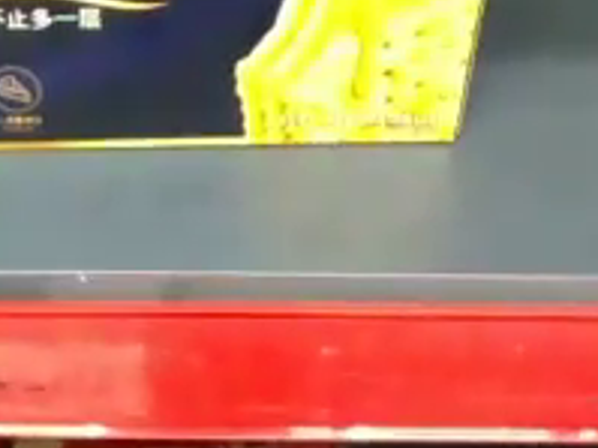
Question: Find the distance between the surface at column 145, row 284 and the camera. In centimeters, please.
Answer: 29.0 centimeters.

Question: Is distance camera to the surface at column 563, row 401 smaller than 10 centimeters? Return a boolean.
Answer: False

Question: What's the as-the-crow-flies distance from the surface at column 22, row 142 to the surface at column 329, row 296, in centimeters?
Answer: 12.0 centimeters.

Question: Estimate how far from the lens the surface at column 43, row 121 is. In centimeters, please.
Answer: 33.0 centimeters.

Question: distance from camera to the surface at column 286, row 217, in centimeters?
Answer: 31.6 centimeters.

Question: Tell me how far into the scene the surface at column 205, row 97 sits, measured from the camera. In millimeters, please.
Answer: 333 millimeters.

